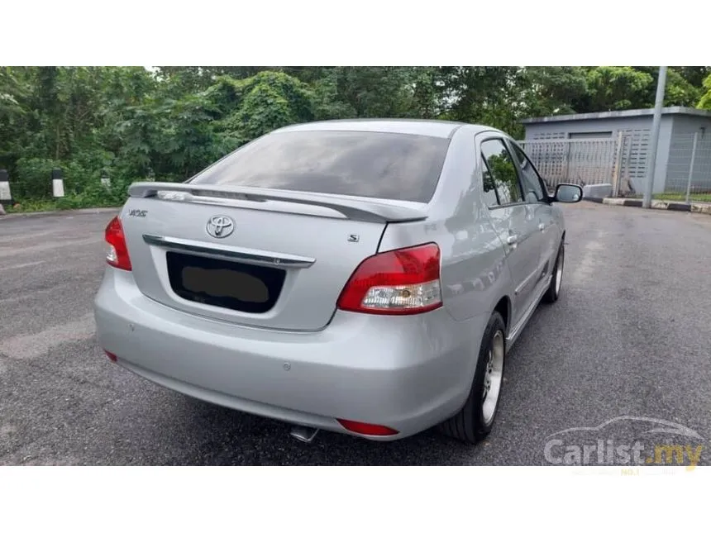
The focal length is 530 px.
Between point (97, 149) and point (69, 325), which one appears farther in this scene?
point (97, 149)

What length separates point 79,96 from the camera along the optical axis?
558 inches

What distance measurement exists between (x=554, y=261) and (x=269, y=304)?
132 inches

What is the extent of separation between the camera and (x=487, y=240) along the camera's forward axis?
2.50m

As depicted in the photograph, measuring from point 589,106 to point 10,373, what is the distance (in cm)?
2805

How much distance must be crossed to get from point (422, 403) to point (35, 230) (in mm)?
9117

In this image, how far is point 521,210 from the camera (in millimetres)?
3301

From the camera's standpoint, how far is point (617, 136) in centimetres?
1728

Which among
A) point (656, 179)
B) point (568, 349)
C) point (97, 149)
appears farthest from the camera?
point (656, 179)

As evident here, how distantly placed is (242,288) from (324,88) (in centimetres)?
1577

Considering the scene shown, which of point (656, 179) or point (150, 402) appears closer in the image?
point (150, 402)

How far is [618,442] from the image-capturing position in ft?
8.59

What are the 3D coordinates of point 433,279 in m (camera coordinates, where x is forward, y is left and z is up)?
(2.00, -0.29, -0.05)

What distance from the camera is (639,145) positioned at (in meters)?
17.7

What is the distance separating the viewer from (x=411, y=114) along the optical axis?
2039cm

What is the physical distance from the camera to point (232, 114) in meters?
15.8

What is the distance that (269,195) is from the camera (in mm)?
2148

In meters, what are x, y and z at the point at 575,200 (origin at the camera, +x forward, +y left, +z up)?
(4.22, -1.74, 0.53)

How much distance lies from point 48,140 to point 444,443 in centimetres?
1428

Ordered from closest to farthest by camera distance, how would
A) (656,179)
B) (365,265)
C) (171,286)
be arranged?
(365,265) → (171,286) → (656,179)

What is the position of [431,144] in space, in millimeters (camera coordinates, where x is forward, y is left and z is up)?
(2746, -395, 632)

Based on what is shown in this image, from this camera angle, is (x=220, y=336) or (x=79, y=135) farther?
(x=79, y=135)

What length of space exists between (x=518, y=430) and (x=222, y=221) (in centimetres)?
181
